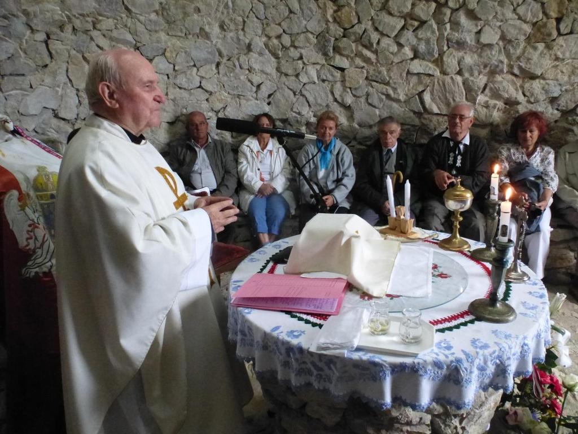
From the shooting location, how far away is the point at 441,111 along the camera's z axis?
12.8ft

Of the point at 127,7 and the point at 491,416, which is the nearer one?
the point at 491,416

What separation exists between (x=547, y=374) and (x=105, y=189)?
1680 mm

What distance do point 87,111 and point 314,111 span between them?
198 cm

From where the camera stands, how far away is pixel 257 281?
143cm

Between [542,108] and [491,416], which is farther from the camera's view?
[542,108]

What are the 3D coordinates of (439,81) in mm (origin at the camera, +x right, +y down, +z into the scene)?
(1356, -1214, 3854)

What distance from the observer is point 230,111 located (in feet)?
13.1

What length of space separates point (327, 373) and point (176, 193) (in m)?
0.92

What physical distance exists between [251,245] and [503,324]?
2.86m

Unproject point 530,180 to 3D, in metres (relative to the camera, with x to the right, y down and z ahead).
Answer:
(1.85, -0.28, 3.30)

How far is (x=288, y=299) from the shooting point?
50.9 inches

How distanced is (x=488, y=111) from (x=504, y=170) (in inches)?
26.2

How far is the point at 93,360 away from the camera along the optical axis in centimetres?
137

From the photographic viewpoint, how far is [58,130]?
3.53m

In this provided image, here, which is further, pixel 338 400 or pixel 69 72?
pixel 69 72

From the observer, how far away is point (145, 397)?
4.78 ft

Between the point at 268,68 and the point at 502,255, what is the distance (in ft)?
10.7

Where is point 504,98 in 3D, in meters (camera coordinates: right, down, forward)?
(1.89, -1.04, 3.77)

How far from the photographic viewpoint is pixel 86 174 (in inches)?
50.1

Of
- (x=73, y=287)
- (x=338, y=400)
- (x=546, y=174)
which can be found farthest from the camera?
(x=546, y=174)

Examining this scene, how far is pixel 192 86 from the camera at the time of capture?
3871 mm

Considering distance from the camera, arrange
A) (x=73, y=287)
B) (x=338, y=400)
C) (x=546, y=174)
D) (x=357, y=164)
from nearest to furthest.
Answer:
(x=338, y=400)
(x=73, y=287)
(x=546, y=174)
(x=357, y=164)
